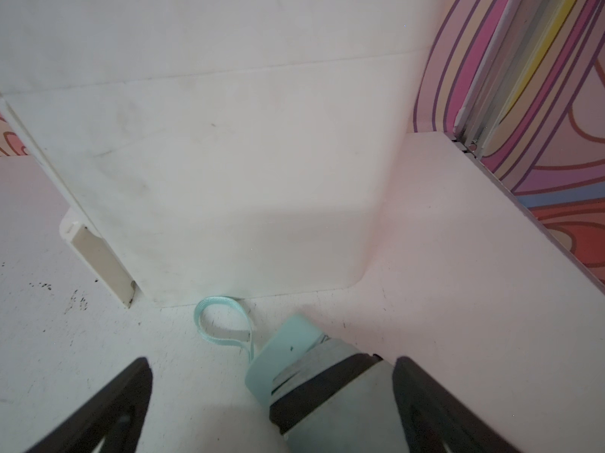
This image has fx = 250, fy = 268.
(1) ok so point (351,111) and point (170,378), which one is further away from the camera in this shot
Solution: Point (170,378)
(2) What distance separates point (170,378) from point (4,267) (metres)? Roughly is fine.
Solution: 0.22 meters
(3) distance camera point (0,199)
Answer in metres. Roughly is fine.
Solution: 0.28 meters
